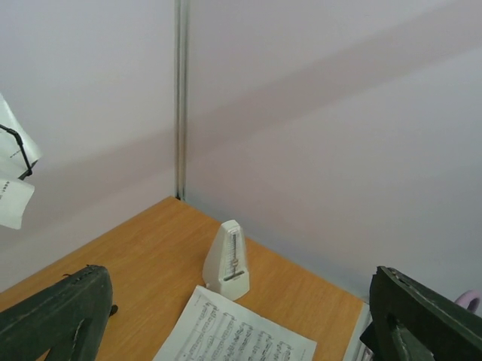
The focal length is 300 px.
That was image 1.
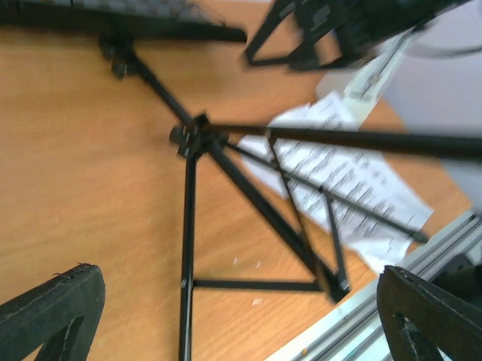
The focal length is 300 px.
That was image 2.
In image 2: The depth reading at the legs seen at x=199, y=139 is 0.337 meters.
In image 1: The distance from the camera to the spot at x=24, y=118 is 0.586 meters.
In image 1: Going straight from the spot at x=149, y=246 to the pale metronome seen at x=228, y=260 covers 0.287 meters.
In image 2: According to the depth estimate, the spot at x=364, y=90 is 0.562 meters from the camera.
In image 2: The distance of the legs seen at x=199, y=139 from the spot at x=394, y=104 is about 0.632 meters.
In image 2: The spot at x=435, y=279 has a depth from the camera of 0.478 meters.
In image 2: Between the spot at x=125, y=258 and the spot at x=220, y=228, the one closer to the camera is the spot at x=125, y=258.
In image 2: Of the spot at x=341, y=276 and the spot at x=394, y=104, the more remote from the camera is the spot at x=394, y=104.
